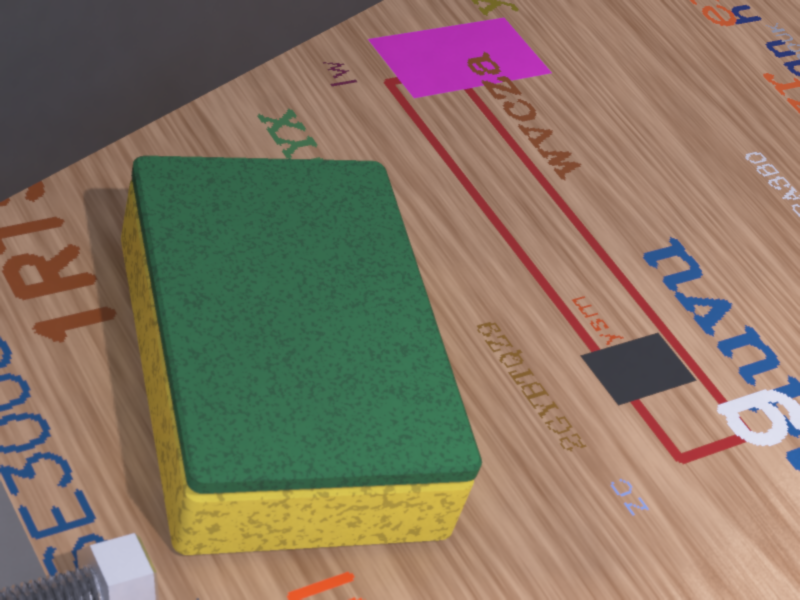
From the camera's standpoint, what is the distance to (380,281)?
40.4 centimetres

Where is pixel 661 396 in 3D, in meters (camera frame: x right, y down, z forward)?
(0.072, 0.026, 0.443)

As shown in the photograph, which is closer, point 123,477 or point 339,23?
point 123,477

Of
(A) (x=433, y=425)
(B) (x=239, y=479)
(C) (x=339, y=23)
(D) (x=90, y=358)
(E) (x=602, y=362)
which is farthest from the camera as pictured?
(C) (x=339, y=23)

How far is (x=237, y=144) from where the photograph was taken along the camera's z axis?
1.553 ft

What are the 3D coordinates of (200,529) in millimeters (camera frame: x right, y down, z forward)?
(-45, 51, 361)

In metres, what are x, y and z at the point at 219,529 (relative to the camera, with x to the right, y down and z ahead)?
(-0.041, 0.052, 0.363)

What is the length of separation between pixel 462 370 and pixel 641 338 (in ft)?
0.190

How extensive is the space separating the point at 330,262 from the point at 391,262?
0.053 ft

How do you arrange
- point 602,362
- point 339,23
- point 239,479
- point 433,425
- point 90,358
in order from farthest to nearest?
point 339,23
point 602,362
point 90,358
point 433,425
point 239,479

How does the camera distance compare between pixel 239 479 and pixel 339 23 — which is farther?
pixel 339 23

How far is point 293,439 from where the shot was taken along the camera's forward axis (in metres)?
0.362

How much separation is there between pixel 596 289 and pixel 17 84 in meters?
0.172

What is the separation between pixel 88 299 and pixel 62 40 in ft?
0.218

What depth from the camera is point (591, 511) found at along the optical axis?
40.8cm

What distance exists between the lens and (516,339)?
0.445 meters

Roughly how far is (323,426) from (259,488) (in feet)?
0.072

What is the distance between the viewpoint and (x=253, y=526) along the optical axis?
0.365m

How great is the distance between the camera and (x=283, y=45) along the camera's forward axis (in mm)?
506

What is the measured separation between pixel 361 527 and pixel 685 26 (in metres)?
0.273

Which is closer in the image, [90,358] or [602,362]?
[90,358]

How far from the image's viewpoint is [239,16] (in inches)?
18.67

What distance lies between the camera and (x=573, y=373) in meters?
0.441
